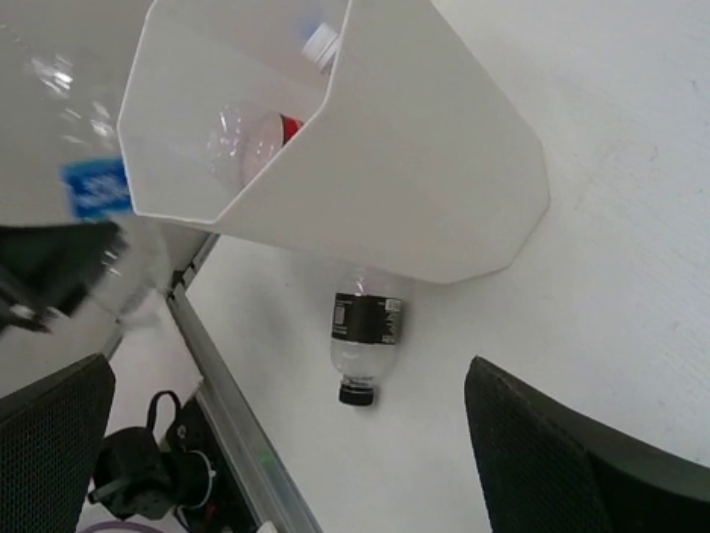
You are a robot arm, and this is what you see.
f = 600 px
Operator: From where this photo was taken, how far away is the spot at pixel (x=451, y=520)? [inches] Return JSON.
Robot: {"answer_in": 19}
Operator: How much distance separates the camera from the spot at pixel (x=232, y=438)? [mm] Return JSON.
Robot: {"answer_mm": 694}
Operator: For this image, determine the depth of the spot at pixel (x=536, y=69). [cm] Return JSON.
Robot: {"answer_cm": 54}
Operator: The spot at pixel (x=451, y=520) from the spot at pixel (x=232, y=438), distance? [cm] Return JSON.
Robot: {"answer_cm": 31}
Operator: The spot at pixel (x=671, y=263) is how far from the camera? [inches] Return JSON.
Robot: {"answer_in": 17}
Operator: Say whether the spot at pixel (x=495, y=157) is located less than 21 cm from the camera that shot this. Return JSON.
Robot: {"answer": false}
